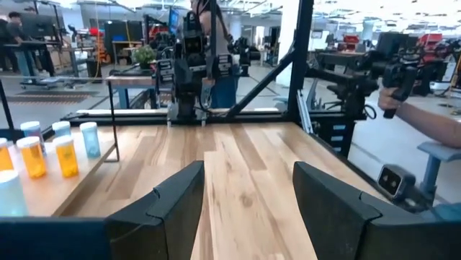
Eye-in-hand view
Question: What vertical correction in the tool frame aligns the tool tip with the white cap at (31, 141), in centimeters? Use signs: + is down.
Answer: 7.5

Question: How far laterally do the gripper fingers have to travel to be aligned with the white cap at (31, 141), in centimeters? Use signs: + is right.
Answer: -31.1

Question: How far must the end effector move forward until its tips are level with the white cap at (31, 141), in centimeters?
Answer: 22.2

